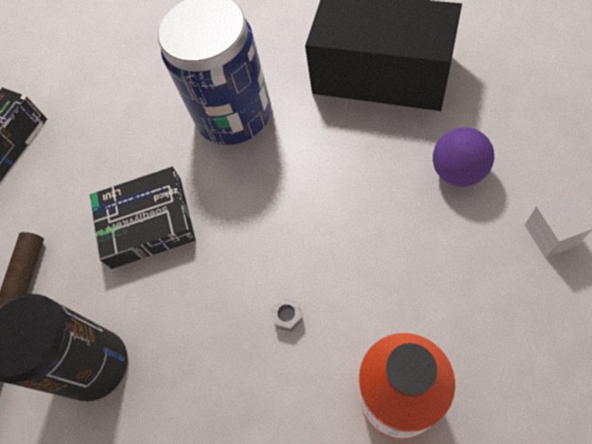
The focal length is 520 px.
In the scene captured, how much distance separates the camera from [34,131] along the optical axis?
2.020 ft

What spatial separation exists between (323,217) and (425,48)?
191 millimetres

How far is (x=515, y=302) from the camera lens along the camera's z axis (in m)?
0.47

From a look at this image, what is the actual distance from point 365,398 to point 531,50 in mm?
442

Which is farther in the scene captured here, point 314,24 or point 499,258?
point 314,24

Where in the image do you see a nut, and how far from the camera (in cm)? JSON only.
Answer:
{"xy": [280, 308], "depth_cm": 48.4}

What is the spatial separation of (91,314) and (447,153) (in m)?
0.38

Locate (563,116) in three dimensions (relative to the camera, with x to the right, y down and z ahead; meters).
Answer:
(0.275, -0.109, 0.543)

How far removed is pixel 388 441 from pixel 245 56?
35.8 centimetres

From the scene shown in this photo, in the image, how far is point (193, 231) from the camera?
0.54 m

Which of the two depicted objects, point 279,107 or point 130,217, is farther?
point 279,107

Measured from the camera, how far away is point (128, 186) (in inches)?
21.20

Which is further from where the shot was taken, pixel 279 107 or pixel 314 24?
pixel 279 107

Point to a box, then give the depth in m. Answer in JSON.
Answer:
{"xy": [383, 50], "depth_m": 0.511}

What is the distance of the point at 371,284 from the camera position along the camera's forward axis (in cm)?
49.2

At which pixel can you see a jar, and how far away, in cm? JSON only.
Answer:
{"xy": [216, 69], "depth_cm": 47.3}

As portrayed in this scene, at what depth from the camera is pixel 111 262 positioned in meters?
0.52

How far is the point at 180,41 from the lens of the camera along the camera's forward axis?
0.47 metres

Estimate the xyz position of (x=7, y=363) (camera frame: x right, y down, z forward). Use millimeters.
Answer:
(-206, 101, 373)

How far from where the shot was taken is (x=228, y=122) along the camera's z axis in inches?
21.05
